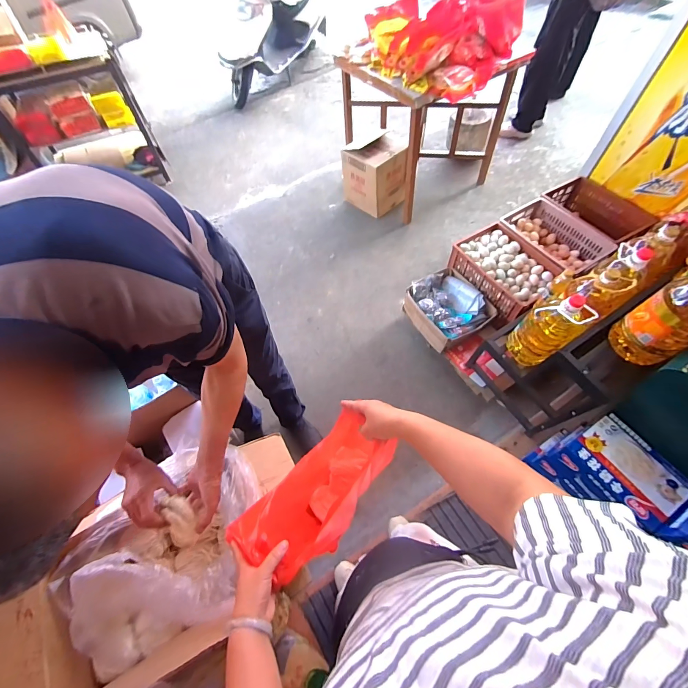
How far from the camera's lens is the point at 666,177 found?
4.981 ft

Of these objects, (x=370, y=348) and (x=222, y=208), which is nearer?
(x=370, y=348)

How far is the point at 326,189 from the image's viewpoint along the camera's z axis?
241.1 centimetres

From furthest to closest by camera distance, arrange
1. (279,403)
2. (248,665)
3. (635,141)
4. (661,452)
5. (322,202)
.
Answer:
(322,202) > (635,141) > (279,403) > (661,452) > (248,665)

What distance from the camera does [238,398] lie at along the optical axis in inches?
27.71

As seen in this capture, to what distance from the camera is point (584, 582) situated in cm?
22.0

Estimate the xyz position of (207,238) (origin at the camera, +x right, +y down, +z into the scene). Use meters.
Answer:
(-0.280, -0.217, 0.682)

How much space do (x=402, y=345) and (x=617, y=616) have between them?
1.548 metres

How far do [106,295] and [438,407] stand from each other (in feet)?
4.721

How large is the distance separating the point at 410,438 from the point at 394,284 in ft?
4.883

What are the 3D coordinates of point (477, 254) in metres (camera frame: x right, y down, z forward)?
(0.641, -0.430, 1.588)

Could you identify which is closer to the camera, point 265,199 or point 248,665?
point 248,665

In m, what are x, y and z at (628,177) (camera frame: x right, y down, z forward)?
(1.399, -0.818, 1.628)

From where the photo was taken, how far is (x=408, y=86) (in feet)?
5.114

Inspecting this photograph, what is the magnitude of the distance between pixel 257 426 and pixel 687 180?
2189mm

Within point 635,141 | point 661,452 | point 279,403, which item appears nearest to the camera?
point 661,452

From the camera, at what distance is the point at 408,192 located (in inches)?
77.21

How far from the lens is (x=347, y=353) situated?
171.8 centimetres

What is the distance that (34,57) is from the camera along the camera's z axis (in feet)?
6.063

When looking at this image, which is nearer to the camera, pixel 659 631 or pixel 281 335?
pixel 659 631

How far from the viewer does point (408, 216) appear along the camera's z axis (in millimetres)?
2127

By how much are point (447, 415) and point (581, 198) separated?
4.816 ft

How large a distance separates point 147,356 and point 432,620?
0.448 metres
